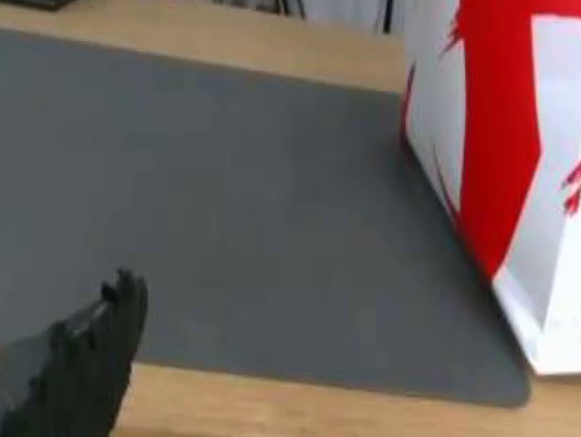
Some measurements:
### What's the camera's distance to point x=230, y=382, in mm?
278 millimeters.

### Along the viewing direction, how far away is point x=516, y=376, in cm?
30.1 centimeters.

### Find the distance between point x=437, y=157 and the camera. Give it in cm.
37.1 centimeters.

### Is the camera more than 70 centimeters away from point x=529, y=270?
Nope.

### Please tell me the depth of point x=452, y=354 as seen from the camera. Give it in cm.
31.0 centimeters.

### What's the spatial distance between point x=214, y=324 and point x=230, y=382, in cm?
3.8 centimeters.

